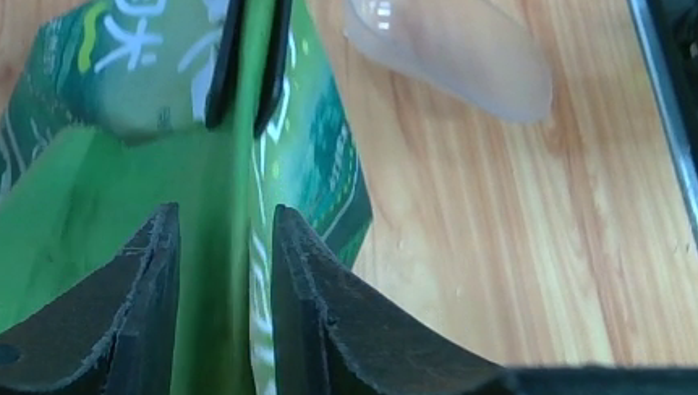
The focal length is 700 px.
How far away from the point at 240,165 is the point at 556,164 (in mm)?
292

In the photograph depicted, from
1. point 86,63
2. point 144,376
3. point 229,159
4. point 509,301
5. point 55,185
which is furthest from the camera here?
point 509,301

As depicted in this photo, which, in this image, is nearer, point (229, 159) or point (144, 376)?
point (144, 376)

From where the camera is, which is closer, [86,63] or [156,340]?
[156,340]

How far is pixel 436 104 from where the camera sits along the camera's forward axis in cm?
39.4

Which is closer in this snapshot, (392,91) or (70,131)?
(70,131)

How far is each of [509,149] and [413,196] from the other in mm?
66

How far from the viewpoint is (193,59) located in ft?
0.62

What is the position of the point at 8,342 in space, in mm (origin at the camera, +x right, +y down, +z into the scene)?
(-38, 16, 75)

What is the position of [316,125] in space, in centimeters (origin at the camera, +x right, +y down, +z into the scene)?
(-1.1, -2.3, 22.3)

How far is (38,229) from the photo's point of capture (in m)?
0.17

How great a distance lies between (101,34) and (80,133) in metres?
0.03

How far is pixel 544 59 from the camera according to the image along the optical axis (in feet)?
1.40

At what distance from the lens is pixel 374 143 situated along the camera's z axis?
0.38m

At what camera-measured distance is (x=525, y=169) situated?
402 mm

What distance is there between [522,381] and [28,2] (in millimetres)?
354

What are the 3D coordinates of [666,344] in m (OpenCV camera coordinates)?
(0.161, 0.075, 0.401)

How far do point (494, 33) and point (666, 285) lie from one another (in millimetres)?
165

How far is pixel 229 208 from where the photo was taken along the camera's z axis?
0.15m

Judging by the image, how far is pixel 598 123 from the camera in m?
0.43

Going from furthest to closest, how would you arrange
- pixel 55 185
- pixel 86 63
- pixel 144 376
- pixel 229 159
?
pixel 86 63 → pixel 55 185 → pixel 229 159 → pixel 144 376

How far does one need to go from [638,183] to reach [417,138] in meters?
0.13

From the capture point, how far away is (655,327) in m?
0.40
